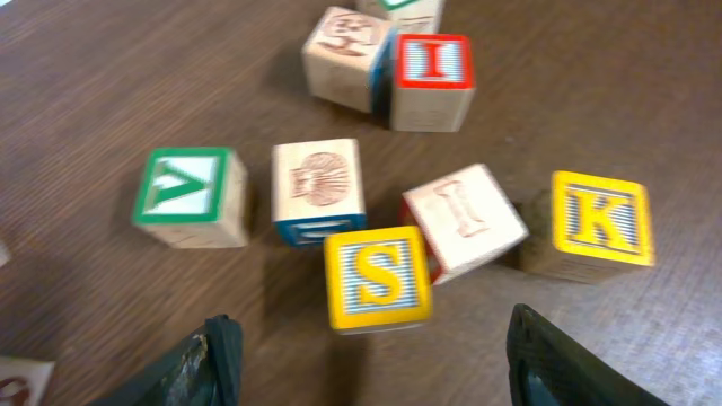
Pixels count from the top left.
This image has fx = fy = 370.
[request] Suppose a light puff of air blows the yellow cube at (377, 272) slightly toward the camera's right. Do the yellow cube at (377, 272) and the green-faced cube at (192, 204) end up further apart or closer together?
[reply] Further apart.
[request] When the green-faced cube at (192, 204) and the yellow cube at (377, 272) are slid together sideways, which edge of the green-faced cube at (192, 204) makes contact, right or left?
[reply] Right.
